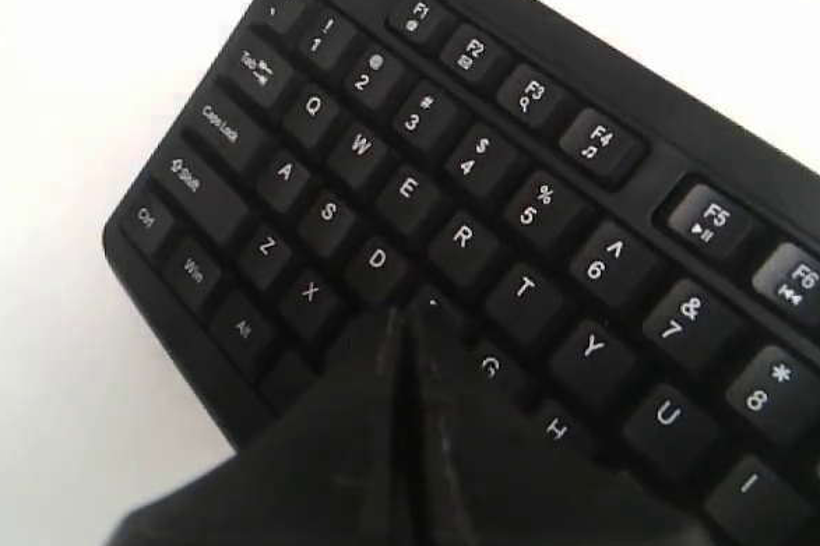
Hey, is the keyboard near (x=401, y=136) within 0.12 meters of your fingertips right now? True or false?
true
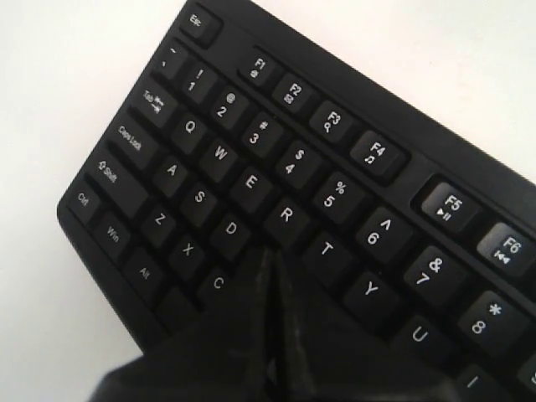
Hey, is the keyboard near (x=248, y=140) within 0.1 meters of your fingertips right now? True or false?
true
